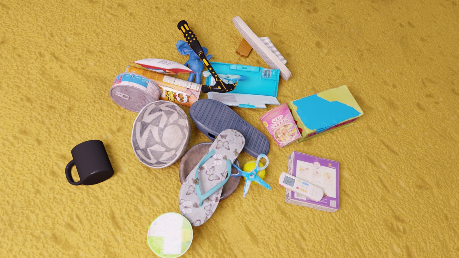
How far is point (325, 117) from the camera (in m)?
0.989
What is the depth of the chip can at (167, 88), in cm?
95.8
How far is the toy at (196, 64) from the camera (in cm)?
102.8
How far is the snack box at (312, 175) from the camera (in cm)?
93.7
